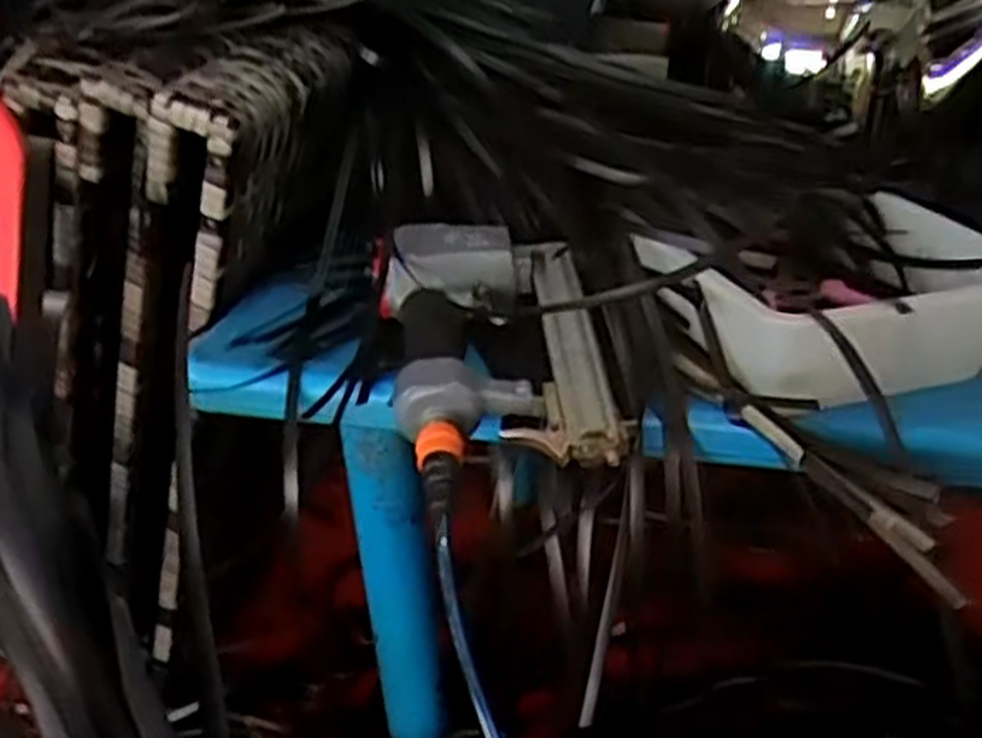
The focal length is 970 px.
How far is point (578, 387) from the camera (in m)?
0.613
